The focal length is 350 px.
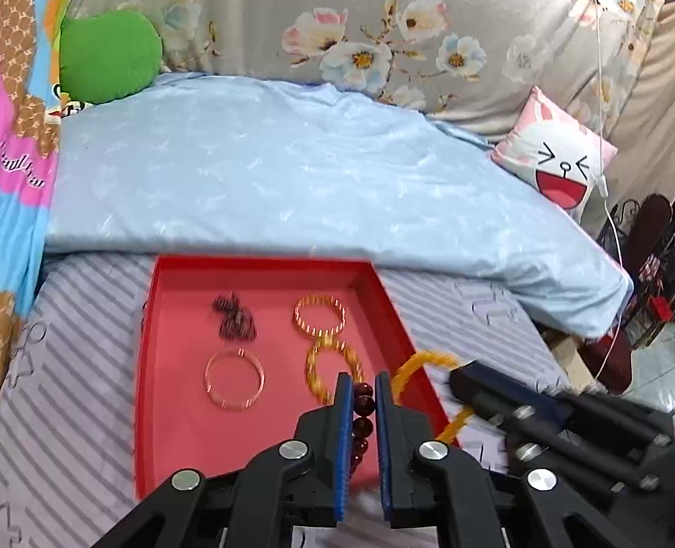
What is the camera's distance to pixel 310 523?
64 mm

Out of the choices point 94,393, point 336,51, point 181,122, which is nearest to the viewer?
point 94,393

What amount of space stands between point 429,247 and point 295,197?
20.6cm

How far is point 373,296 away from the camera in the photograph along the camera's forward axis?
0.388 meters

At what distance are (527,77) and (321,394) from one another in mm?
1235

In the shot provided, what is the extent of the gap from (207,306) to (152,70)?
0.832 metres

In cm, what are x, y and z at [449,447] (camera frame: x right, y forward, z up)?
(2.7, 7.5, -4.2)

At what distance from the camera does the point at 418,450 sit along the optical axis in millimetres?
75

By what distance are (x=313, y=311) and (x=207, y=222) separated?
6.60 inches

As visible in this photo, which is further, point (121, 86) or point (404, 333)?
point (121, 86)

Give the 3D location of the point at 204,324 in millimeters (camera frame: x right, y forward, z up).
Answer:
(-134, 333, -49)

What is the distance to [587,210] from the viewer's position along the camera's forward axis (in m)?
1.104

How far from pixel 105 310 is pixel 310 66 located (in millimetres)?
950

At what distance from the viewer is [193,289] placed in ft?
1.172

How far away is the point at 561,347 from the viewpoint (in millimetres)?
648

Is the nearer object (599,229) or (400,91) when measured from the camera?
(400,91)

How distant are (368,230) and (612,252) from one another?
1.275 m

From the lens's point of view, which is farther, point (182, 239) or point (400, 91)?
point (400, 91)

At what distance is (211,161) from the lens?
1.717 feet

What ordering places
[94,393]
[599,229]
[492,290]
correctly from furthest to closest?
[599,229] → [492,290] → [94,393]

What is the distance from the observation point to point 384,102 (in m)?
1.087

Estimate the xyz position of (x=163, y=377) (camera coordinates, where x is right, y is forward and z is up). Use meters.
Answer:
(-0.156, 0.276, -0.090)

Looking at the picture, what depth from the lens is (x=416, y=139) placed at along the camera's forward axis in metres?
0.908
